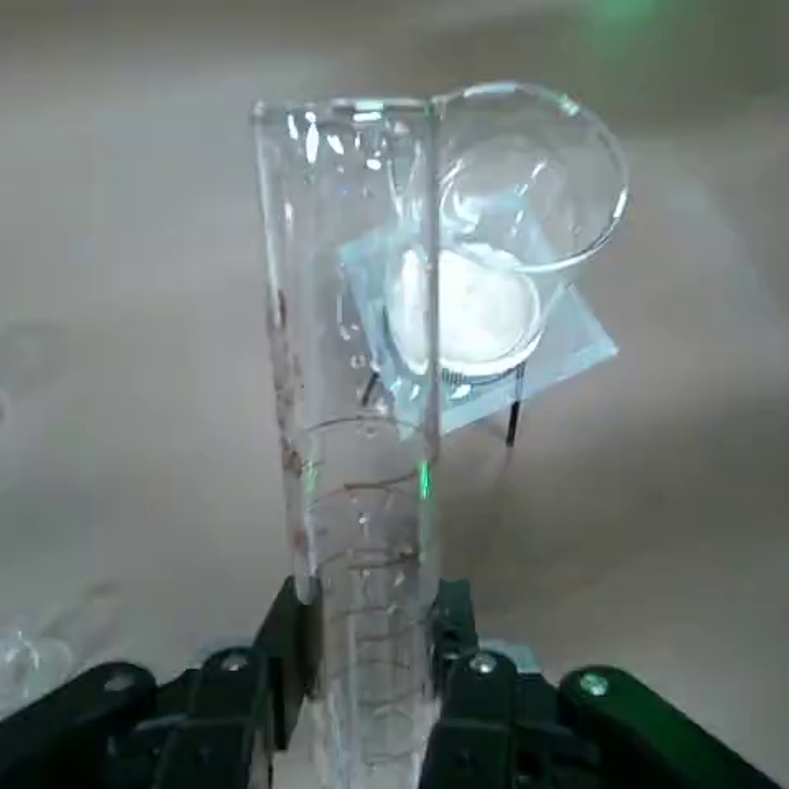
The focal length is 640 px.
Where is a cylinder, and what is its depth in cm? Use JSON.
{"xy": [349, 179], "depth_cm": 11.0}
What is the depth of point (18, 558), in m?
0.42
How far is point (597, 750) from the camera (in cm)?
9.4
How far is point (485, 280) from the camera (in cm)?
37.0
